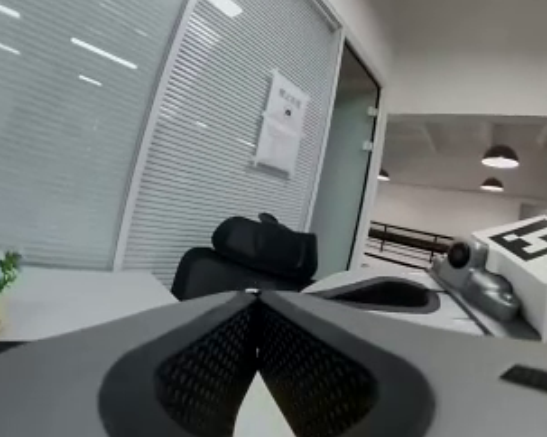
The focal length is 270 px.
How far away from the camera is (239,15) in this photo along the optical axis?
3.289 ft

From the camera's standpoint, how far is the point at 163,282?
3.477 feet

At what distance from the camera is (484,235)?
0.17 m

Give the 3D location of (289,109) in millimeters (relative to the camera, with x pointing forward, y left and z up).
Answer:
(1386, -94, 587)

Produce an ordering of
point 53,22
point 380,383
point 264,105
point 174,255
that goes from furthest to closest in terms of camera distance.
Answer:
point 264,105
point 174,255
point 53,22
point 380,383

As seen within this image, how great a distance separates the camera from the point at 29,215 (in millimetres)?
650

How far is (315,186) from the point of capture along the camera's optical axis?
5.692 ft

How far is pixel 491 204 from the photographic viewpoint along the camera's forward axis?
4.69 metres

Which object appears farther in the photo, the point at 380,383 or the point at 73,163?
the point at 73,163

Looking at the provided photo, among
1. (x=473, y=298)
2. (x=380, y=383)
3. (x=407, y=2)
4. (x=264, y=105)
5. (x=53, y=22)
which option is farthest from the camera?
(x=407, y=2)

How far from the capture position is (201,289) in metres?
0.88

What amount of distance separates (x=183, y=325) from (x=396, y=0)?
3561 mm

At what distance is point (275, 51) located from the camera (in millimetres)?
1222

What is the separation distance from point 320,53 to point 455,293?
5.757 feet

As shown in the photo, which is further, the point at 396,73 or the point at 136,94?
the point at 396,73

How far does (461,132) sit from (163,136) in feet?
15.33

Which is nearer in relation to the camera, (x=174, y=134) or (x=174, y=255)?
(x=174, y=134)

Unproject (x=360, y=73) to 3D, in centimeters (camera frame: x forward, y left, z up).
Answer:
(216.5, -80.9, 127.8)

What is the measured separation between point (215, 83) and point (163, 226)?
62.1 centimetres

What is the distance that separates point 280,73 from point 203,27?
51.6cm

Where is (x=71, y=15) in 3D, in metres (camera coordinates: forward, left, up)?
(0.547, 0.623, 0.588)

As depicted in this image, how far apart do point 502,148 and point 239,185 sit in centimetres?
373.9

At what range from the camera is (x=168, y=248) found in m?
1.04
